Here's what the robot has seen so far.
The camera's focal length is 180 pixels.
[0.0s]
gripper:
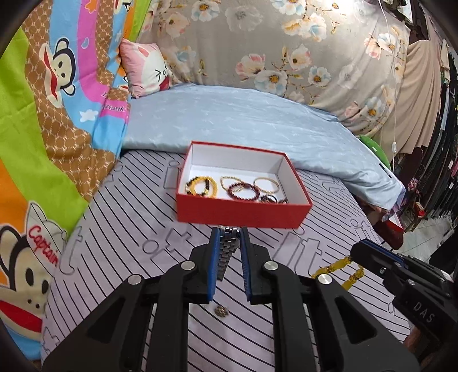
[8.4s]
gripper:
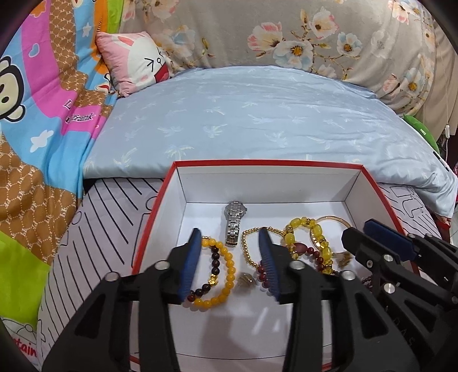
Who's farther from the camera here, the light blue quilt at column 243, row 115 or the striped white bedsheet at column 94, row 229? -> light blue quilt
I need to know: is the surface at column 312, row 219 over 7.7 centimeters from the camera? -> Yes
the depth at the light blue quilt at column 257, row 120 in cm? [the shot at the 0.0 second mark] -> 67.2
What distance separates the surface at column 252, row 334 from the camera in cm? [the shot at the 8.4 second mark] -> 10.8
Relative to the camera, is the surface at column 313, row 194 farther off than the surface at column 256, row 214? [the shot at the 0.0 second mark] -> Yes
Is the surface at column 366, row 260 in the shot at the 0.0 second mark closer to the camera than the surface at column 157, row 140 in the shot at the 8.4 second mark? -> Yes
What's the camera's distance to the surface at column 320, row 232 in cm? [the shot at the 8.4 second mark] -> 17.2
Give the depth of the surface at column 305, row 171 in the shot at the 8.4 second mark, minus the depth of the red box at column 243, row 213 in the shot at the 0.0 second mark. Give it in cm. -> -9.6
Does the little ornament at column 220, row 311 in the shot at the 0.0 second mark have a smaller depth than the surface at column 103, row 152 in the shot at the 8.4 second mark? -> Yes
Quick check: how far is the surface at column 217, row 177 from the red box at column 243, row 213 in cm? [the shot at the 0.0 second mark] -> 14.6
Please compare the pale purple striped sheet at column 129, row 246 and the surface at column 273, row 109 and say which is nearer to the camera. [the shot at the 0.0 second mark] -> pale purple striped sheet at column 129, row 246
